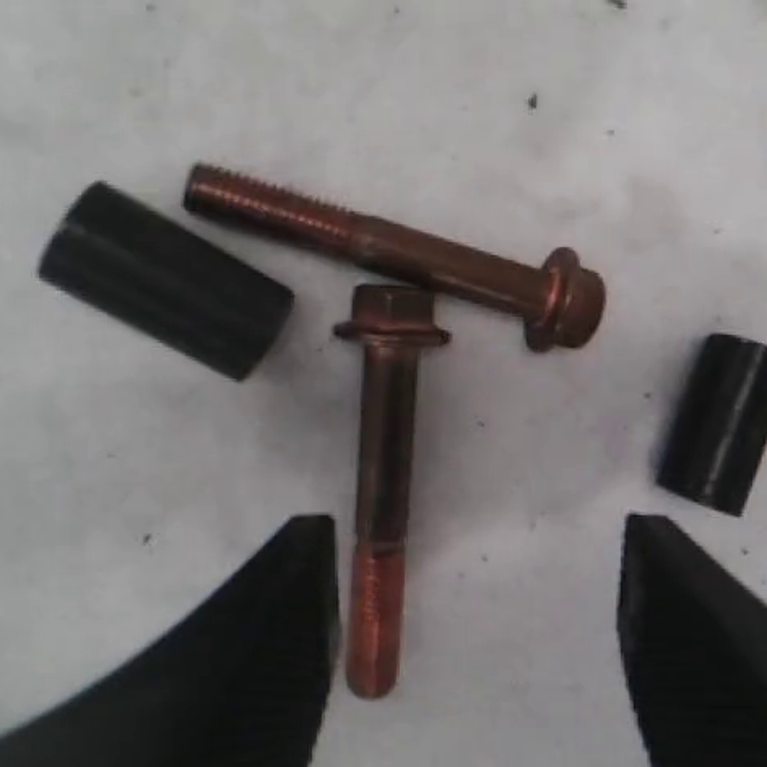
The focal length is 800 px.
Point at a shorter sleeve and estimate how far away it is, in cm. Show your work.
Position in the image: (727, 421)
Endpoints: (695, 500), (751, 339)
Span in the image = sqrt((751 - 695)^2 + (500 - 339)^2) = 170 px
Physical span ≈ 3.4 cm
Depth = focal length * physical span / span in the image = 800 * 3.4 / 170 = 16.0 cm
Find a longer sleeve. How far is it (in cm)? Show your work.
Position in the image: (163, 280)
Endpoints: (142, 331), (193, 234)
Span in the image = sqrt((193 - 142)^2 + (331 - 234)^2) = 110 px
Physical span ≈ 1.7 cm
Depth = focal length * physical span / span in the image = 800 * 1.7 / 110 = 12.4 cm
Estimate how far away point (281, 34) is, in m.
0.141
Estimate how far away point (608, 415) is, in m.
0.166
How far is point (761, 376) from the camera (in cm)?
16.0
